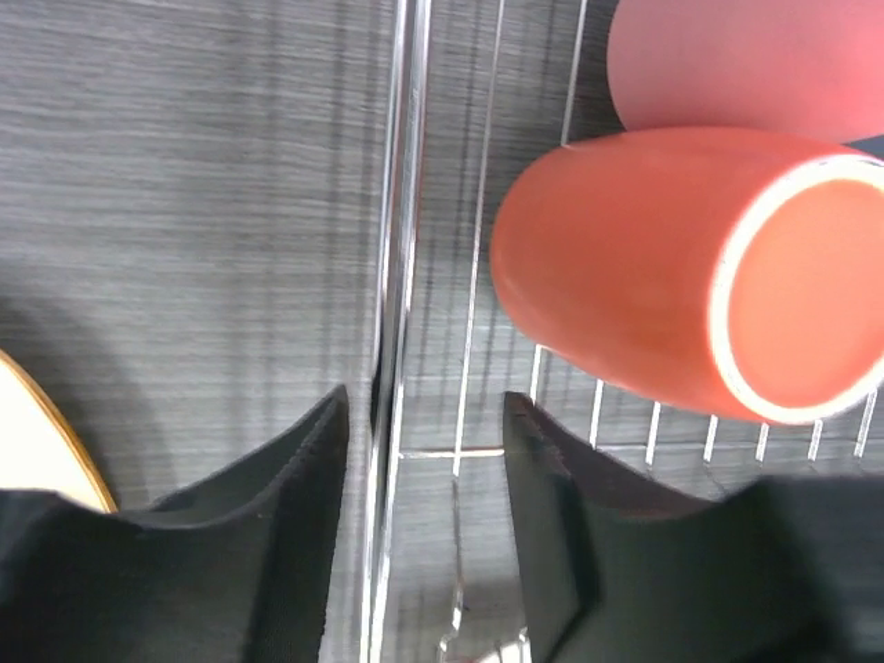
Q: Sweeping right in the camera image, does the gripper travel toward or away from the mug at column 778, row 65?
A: toward
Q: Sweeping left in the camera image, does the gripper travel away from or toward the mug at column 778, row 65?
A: away from
